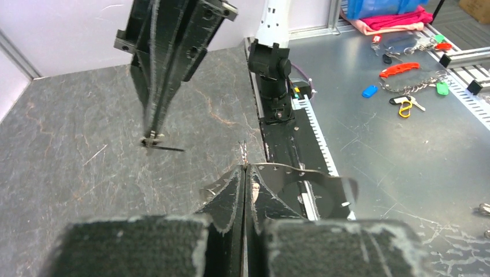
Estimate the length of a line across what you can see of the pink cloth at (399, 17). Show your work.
Real span ~ 20.7 cm
Opposite edges: (366, 23), (430, 13)
Span in pixels = sqrt((430 - 366)**2 + (23 - 13)**2) = 65 px
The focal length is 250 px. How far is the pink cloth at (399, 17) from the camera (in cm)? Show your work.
Depth = focal length * real span / span in pixels = 250 * 20.7 / 65 = 79.6 cm
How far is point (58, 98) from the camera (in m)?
0.731
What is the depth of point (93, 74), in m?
0.798
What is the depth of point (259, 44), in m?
0.517
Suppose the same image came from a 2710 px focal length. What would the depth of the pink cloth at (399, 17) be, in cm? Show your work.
Depth = focal length * real span / span in pixels = 2710 * 20.7 / 65 = 863.0 cm
